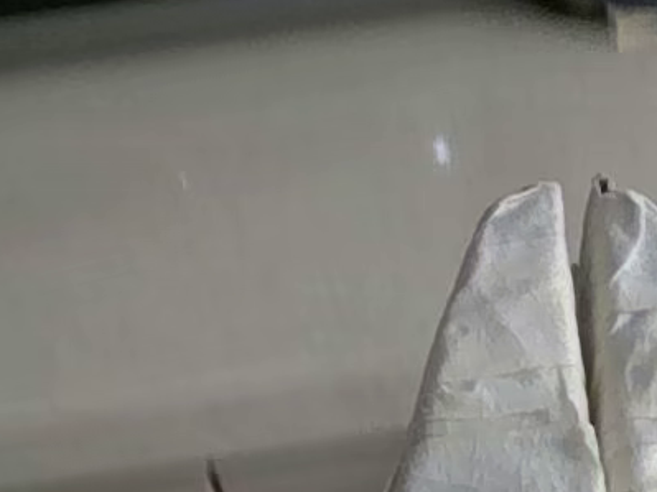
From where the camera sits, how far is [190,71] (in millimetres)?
528

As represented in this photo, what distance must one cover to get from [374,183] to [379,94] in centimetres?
6.3

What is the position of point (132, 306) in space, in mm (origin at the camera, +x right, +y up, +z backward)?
(-71, -23, -406)

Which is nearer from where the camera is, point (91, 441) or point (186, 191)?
point (91, 441)

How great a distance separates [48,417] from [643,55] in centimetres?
28.7

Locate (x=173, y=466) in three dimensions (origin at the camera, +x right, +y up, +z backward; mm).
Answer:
(-54, -78, -384)

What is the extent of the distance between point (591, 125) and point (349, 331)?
0.461 ft

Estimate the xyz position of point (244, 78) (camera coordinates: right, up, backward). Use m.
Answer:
(-0.038, 0.079, -0.513)

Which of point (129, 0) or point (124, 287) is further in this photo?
point (129, 0)

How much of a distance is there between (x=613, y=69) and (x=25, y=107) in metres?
0.275

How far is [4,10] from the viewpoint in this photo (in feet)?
1.714

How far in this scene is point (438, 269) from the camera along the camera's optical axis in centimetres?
38.7

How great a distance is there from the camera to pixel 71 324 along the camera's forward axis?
1.327ft

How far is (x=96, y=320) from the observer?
405 millimetres

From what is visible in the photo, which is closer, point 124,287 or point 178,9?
point 124,287

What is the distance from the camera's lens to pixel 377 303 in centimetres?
38.0

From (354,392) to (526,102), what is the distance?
0.524 ft

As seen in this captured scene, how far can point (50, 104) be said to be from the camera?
1.726 feet

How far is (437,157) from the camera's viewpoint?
436 mm

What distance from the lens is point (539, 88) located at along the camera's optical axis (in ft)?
1.504

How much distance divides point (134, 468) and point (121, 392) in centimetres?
3.0
